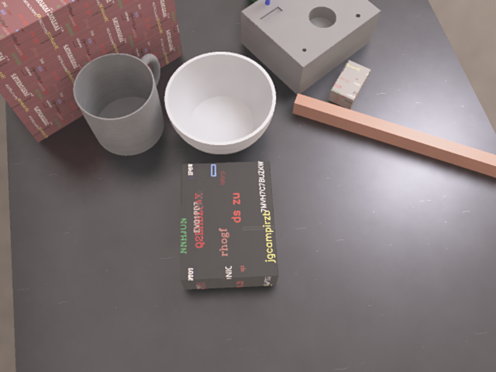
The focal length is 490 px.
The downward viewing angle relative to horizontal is 66°.
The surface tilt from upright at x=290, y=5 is 90°.
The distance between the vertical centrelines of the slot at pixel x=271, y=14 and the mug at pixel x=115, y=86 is 21.9 cm.
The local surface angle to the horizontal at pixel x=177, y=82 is 83°.
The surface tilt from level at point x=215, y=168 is 0°.
